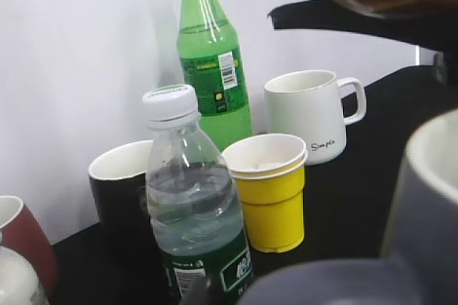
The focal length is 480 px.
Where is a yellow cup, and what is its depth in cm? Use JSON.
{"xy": [269, 191], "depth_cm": 37.6}
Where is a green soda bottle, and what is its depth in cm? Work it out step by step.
Position in the image: (211, 63)
Edge pixels: (181, 62), (239, 47)
Size in the image = sqrt((239 - 181)**2 + (62 - 47)**2) = 60 px
Actual size ~ 5.9 cm
Depth = focal length * actual size / size in the image = 480 * 5.9 / 60 = 47.2 cm
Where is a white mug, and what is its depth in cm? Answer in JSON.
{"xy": [308, 113], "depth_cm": 53.4}
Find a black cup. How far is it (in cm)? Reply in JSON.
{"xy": [119, 195], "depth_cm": 39.8}
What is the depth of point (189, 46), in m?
0.46
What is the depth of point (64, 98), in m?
0.47
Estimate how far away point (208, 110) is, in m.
0.48
